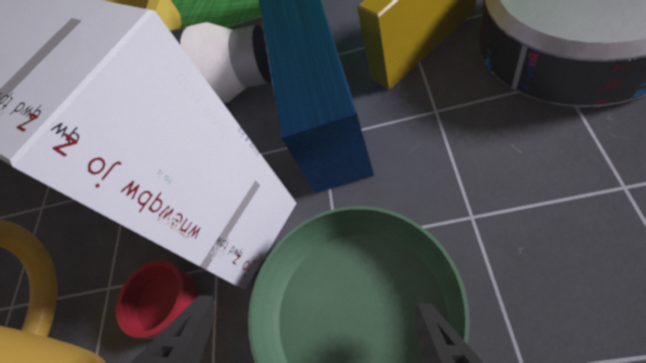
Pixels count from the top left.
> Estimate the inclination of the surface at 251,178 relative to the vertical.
~0 deg
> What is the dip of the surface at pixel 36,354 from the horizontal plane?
~87 deg
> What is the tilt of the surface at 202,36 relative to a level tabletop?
~25 deg
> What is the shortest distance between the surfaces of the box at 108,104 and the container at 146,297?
~0.6 centimetres
